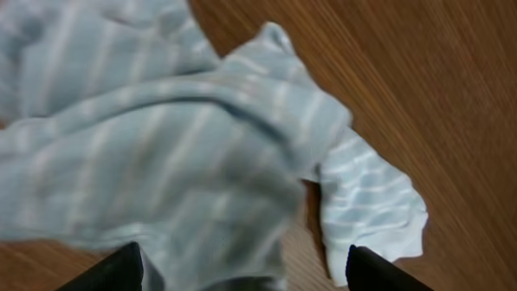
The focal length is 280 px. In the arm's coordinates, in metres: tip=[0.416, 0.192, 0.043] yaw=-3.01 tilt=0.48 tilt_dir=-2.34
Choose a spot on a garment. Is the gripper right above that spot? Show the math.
Garment: pixel (160, 143)
Spot straight below the gripper: (250, 258)
Offset right in the image ≈ -0.028 m
Offset up in the image ≈ 0.040 m
Image right, in the arm's axes = (cos(yaw), sin(yaw)) = (cos(-3.01), sin(-3.01)) = (-0.991, -0.131)
Image up, in the arm's axes = (-sin(yaw), cos(yaw)) = (0.131, -0.991)
Move = offset right * image right + offset up * image up = -0.028 * (-0.991, -0.131) + 0.040 * (0.131, -0.991) = (0.033, -0.036) m
Target = tip + move = (0.416, 0.192) + (0.033, -0.036) = (0.449, 0.156) m
Length of the move = sqrt(0.033^2 + (-0.036)^2) = 0.049 m
Lined up (within 0.02 m)? 0.049 >= 0.02, so no
